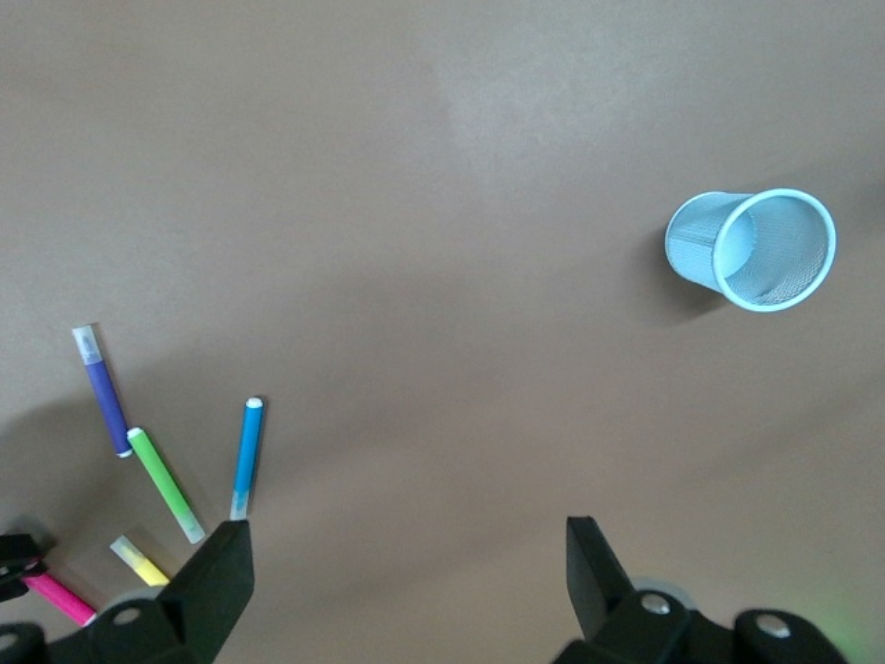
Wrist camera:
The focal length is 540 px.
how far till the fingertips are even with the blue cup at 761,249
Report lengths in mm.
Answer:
313 mm
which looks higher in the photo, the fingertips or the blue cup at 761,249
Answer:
The blue cup at 761,249
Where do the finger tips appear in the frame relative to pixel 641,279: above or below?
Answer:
Below
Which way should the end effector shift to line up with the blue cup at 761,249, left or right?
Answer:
Right
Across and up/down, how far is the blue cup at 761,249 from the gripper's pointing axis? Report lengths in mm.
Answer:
Right by 291 mm and up by 98 mm
